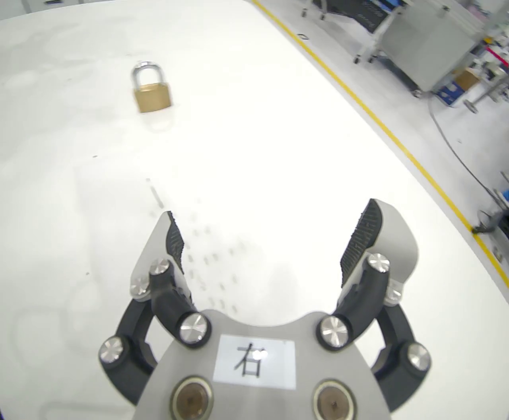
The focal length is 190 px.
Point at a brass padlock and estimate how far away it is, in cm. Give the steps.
Location: (152, 96)
Edges: (145, 61), (155, 110)
Span in pixels = sqrt((155 - 145)^2 + (110 - 61)^2) = 50 px
Real span ≈ 5.9 cm
Distance = focal length * real span / span in pixels = 190 * 5.9 / 50 = 22.4 cm
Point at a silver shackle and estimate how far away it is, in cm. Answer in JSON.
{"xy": [154, 66], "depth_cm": 21.3}
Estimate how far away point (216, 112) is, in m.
0.286
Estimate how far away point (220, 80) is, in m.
0.320
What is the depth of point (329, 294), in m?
0.212
